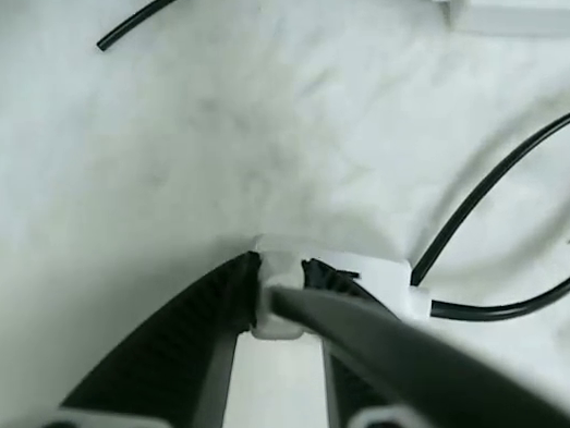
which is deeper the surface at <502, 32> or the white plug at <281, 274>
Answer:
surface at <502, 32>
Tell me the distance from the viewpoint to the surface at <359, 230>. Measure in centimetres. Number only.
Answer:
16.9
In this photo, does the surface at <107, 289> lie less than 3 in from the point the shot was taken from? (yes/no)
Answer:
no
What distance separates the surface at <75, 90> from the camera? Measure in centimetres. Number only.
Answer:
18.3
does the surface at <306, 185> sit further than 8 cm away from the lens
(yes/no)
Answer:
yes
